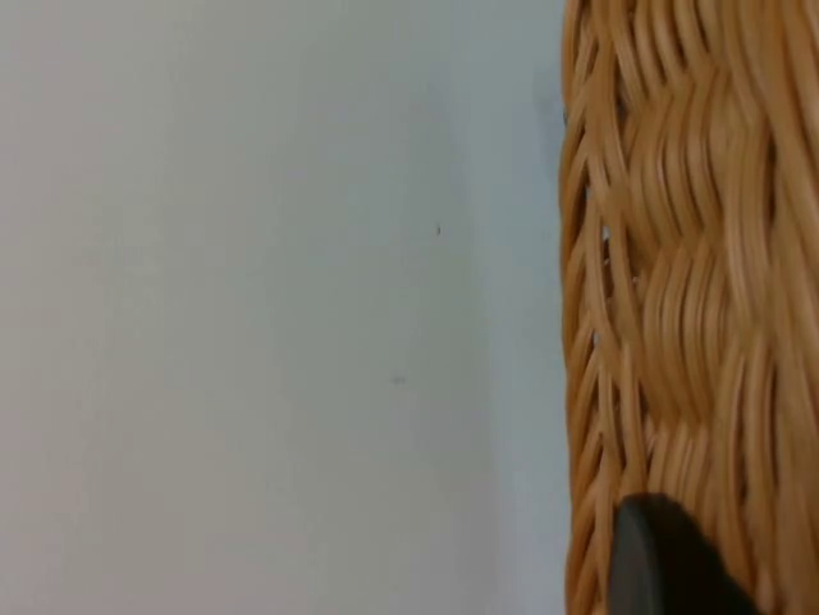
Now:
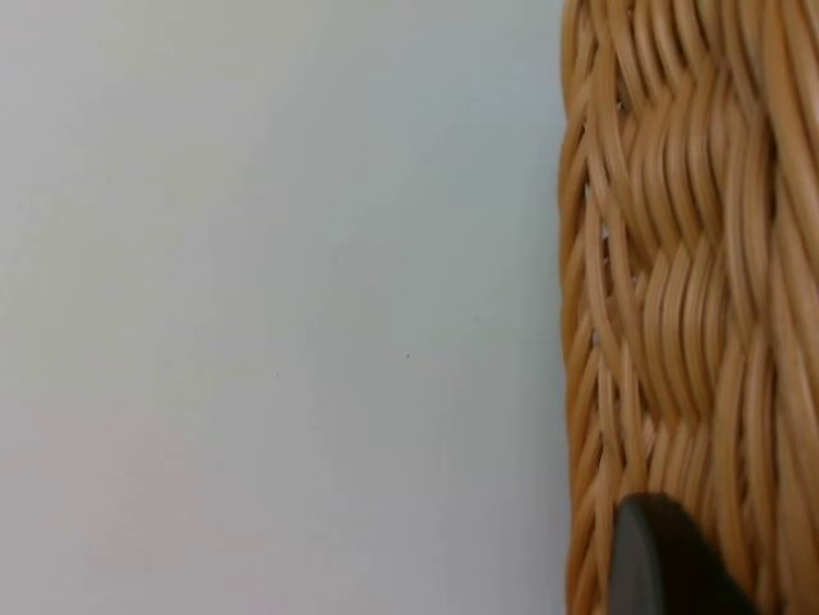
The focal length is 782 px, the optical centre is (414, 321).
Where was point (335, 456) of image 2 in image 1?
out of view
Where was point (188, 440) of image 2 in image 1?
out of view
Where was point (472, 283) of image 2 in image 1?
[216, 532]
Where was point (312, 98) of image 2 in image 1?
[13, 392]
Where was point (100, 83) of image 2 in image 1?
out of view
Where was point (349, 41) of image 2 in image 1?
[51, 327]
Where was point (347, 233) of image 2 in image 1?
[64, 517]
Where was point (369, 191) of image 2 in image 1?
[85, 469]
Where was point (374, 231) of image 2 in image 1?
[95, 507]
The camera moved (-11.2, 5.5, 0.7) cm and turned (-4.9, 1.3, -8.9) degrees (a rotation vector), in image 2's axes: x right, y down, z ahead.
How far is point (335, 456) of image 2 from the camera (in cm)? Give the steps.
In image 1: out of view, so can't triangulate
Depth by eye ≈ 26.2 cm
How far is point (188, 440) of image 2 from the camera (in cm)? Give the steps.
In image 1: out of view, so can't triangulate
Depth by eye ≈ 24.0 cm
